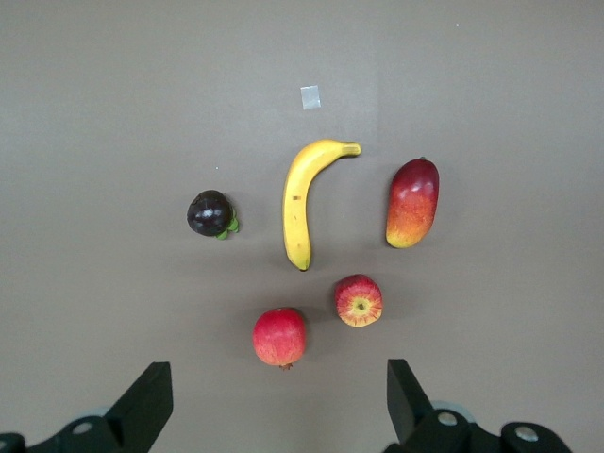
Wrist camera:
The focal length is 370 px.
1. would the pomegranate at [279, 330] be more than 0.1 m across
No.
